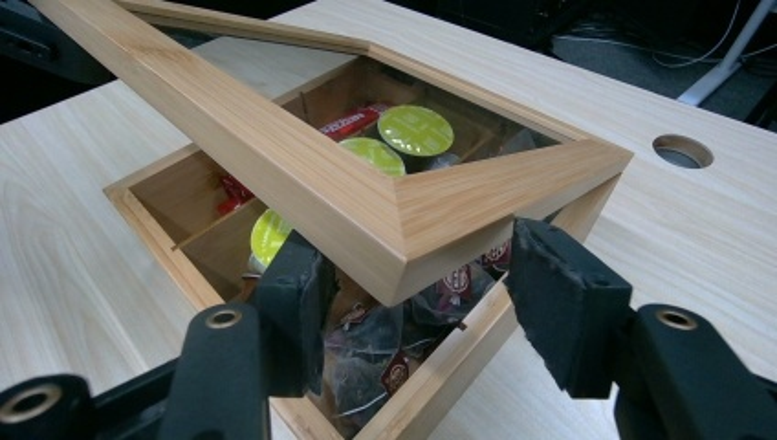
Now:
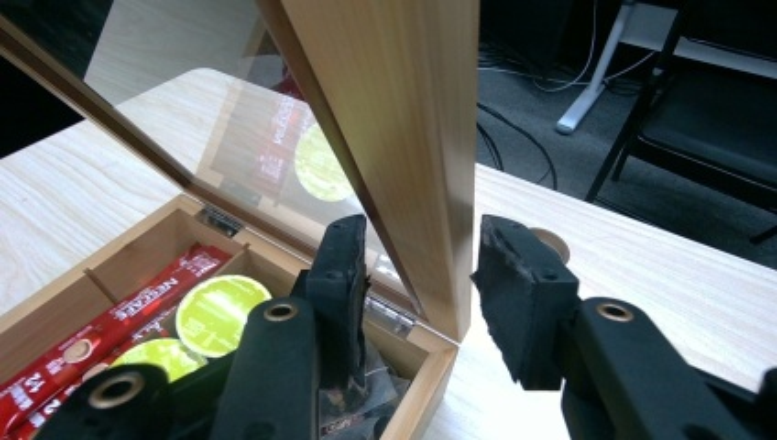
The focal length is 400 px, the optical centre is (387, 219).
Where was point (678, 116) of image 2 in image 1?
out of view
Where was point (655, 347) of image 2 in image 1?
on the gripper
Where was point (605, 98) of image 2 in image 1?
[739, 77]
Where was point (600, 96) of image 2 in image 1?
[733, 74]
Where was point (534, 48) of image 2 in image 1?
[660, 17]
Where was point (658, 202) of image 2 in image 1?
out of view
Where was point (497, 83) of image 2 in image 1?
[610, 55]
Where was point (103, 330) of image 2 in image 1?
hidden
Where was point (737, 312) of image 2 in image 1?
out of view
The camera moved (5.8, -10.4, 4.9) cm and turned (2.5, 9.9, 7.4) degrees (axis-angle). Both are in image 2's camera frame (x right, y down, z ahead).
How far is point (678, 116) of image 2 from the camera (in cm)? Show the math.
Same point in image 1: out of view, so can't triangulate
Estimated depth: about 90.9 cm
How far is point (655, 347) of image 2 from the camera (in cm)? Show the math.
Same point in image 1: it moves with the camera, so can't triangulate
Estimated depth: about 5.9 cm
